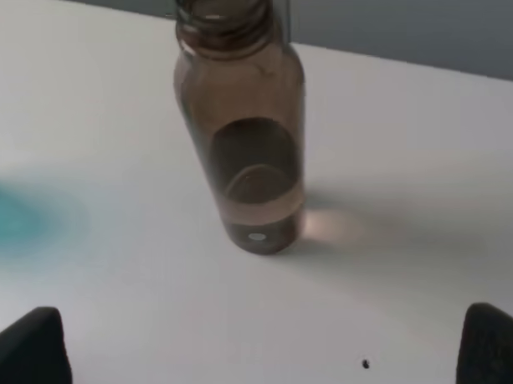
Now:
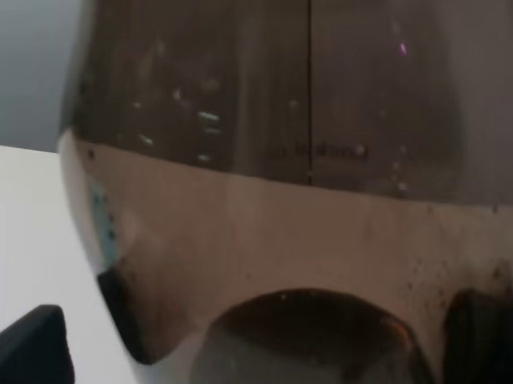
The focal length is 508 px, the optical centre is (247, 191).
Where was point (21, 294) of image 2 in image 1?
[98, 103]
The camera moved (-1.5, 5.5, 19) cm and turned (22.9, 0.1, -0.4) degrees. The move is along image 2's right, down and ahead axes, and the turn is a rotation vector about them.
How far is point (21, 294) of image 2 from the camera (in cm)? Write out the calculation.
Match in image 1: (98, 103)
Lens distortion: small
Corrected for the turn = (98, 103) rotated by (-22.9, -0.1, 0.4) degrees = (95, 308)
Shift in x = 95 − 21 = 74 px
Pixels from centre = 95 − 247 = -152 px
Depth = (focal length × move right − pixels from centre × move ahead) ÷ shift = (508 × (-1.5) − (-152) × 19) ÷ 74 = (-762 − (-2888)) ÷ 74 = 2126 ÷ 74 = 28.7 cm
